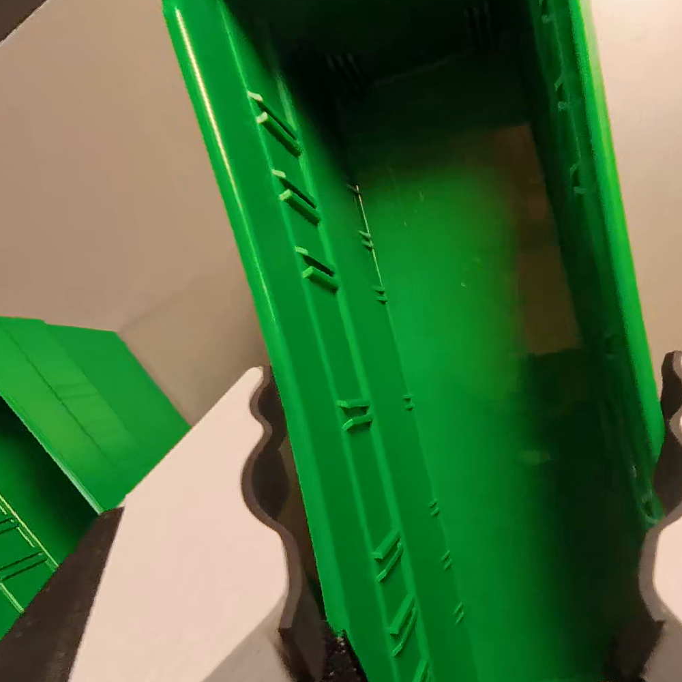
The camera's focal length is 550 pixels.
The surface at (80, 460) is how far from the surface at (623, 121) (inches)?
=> Around 11.8 inches
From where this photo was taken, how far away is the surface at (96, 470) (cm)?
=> Around 26.9 centimeters
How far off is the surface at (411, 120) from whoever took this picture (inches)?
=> Around 8.9 inches
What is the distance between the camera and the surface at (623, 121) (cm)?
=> Around 26.3 centimeters
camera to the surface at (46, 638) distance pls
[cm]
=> Around 7.3 centimeters
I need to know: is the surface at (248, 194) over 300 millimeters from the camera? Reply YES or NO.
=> NO
